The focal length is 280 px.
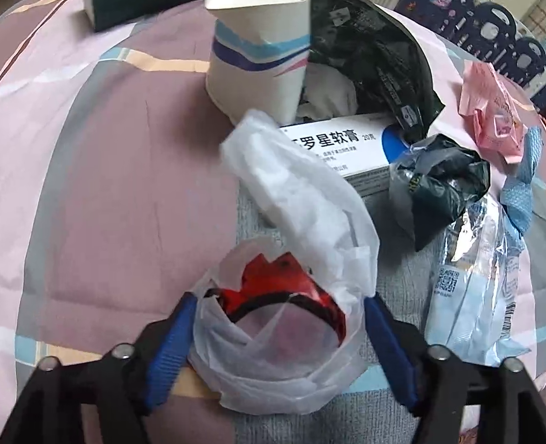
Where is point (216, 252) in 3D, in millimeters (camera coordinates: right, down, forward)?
(-29, 15, 139)

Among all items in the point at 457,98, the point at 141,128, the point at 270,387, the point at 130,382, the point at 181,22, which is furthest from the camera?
the point at 457,98

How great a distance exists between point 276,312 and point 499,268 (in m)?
0.152

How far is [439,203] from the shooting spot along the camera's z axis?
0.116 m

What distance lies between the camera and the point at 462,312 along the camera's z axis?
130mm

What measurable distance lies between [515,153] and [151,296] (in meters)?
0.354

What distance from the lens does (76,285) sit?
11.5 cm

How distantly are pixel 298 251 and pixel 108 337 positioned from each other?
3.99 inches

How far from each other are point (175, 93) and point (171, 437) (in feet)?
0.676

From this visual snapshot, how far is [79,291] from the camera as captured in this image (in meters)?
0.114

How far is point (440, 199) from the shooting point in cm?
11.5

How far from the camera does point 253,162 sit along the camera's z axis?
8.9 centimetres

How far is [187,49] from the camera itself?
190 millimetres

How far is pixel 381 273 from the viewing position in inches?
6.05

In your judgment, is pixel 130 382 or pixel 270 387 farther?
pixel 270 387

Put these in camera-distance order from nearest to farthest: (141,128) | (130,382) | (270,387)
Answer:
(130,382)
(270,387)
(141,128)

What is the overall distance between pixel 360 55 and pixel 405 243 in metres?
0.126

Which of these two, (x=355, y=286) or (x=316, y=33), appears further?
(x=316, y=33)

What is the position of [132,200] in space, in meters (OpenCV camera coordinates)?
(-0.076, -0.012, 0.138)

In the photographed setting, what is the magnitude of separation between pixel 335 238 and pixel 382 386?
10.0 centimetres

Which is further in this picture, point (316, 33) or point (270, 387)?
point (316, 33)

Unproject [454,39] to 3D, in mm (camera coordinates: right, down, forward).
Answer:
(1008, -1028, 1071)

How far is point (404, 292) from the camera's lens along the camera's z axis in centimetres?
15.2
